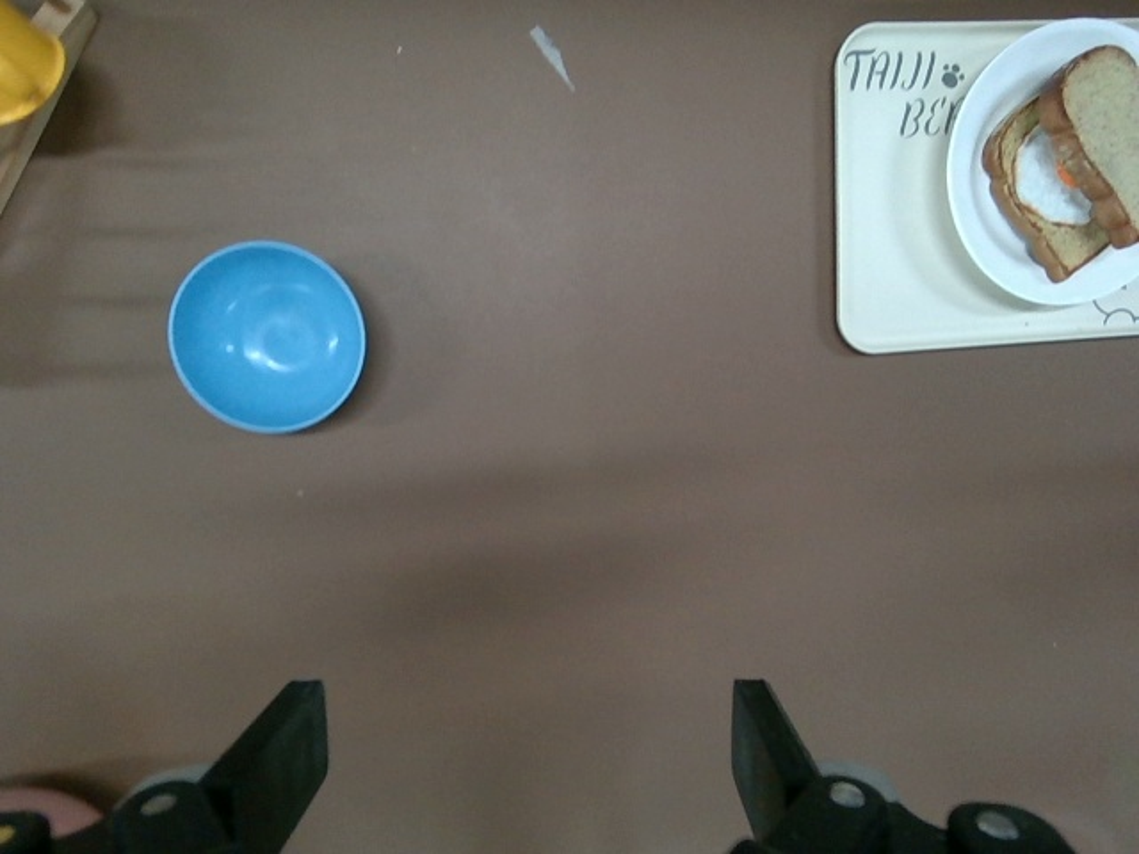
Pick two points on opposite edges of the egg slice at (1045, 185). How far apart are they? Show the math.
Real size ≈ 7.3 cm
Edge pixels: (1021, 147), (1069, 223)
Size in the image = √((1069 − 1021)² + (223 − 147)²) = 90 px
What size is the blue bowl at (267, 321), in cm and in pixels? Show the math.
Real size ≈ 13.3 cm
Edge pixels: (169, 337), (363, 337)
Size in the image = 363 − 169 = 194 px
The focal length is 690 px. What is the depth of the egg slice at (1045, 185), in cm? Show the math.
Depth = focal length × real size / size in the image = 690 × 7.3 / 90 = 56.0 cm
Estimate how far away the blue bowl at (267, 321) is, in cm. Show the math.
Depth = focal length × real size / size in the image = 690 × 13.3 / 194 = 47.3 cm
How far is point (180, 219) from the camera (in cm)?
51.4
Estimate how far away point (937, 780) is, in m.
0.67
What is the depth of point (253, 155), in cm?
51.4
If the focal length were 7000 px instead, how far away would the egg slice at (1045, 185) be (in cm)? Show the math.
Depth = focal length × real size / size in the image = 7000 × 7.3 / 90 = 567.8 cm
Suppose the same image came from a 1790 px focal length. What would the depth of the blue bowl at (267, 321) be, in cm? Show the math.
Depth = focal length × real size / size in the image = 1790 × 13.3 / 194 = 122.7 cm
